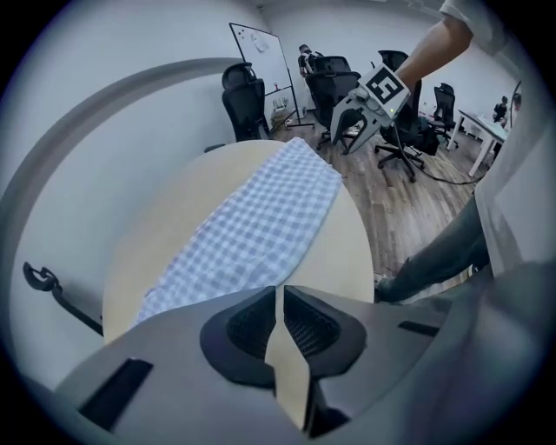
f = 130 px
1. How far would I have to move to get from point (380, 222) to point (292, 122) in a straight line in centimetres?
271.4 centimeters
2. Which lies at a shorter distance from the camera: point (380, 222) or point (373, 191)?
point (380, 222)
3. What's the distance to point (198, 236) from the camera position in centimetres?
23.7 centimeters
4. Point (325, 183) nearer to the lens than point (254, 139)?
yep
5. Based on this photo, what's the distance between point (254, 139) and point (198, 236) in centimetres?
109.8 centimeters
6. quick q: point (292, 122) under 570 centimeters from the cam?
yep
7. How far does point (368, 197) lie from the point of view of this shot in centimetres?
105.7 centimeters
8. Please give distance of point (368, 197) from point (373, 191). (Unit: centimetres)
10.5 centimeters
